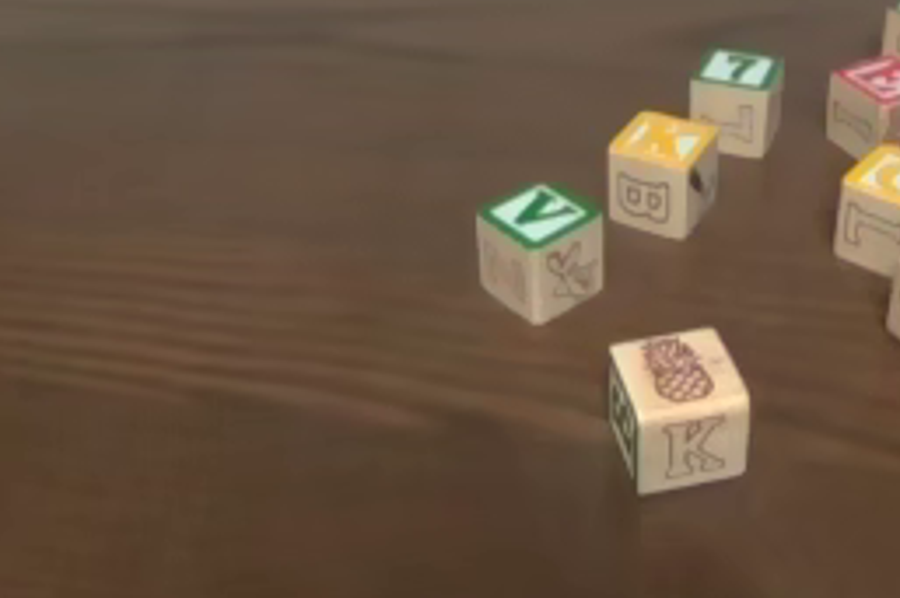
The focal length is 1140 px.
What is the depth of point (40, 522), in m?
0.31
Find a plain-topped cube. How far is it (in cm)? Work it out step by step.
Location: (674, 382)
Endpoints: (665, 338), (694, 486)
Size in pixels = sqrt((694 - 665)**2 + (486 - 338)**2) = 151 px
Actual size ~ 3.9 cm
Distance from the camera = focal length * actual size / size in pixels = 1140 * 3.9 / 151 = 29.4 cm
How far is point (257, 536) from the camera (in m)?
0.30
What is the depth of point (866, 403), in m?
0.33
